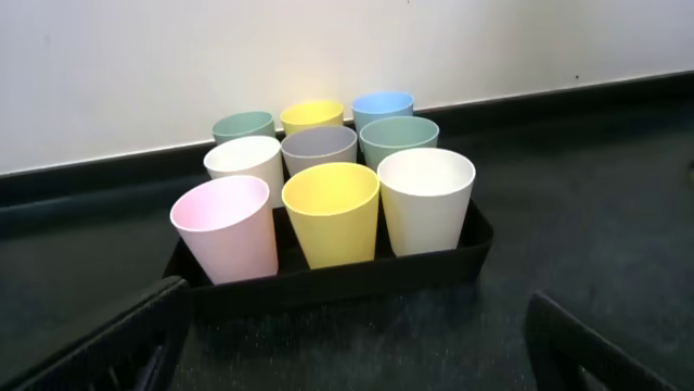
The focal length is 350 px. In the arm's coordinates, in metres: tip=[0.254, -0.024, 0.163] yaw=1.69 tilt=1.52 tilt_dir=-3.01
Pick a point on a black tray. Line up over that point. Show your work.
Black tray: at (326, 285)
Going straight down, the gripper lands: below the image
Error right in the image ≈ -0.031 m
Error up in the image ≈ 0.132 m
Image right, in the arm's axes = (cos(yaw), sin(yaw)) = (cos(1.69), sin(1.69)) = (-0.119, 0.993)
Image up, in the arm's axes = (-sin(yaw), cos(yaw)) = (-0.993, -0.119)
Move = error right × image right + error up × image up = -0.031 × (-0.119, 0.993) + 0.132 × (-0.993, -0.119) = (-0.127, -0.046) m
Goal = tip + move = (0.254, -0.024) + (-0.127, -0.046) = (0.127, -0.070) m
Length of the move = √((-0.127)² + (-0.046)²) = 0.135 m
Lined up before moving (within 0.02 m)? 0.135 ≥ 0.02, so no
